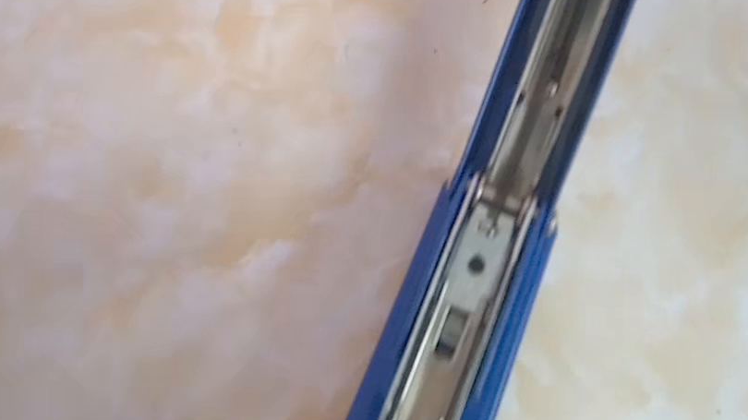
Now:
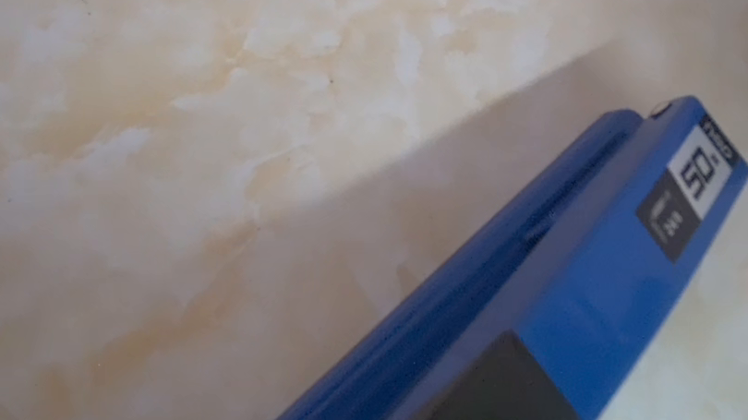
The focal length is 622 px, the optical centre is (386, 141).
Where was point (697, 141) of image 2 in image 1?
moved
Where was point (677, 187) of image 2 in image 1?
moved
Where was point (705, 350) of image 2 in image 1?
out of view
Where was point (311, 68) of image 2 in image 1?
[427, 180]
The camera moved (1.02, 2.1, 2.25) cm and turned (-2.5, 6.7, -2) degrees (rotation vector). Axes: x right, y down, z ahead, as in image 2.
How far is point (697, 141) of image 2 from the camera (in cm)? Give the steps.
Match in image 1: it moved, so can't triangulate
Depth ≈ 14.4 cm
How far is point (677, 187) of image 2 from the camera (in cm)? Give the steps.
Match in image 1: it moved, so can't triangulate
Depth ≈ 13.6 cm
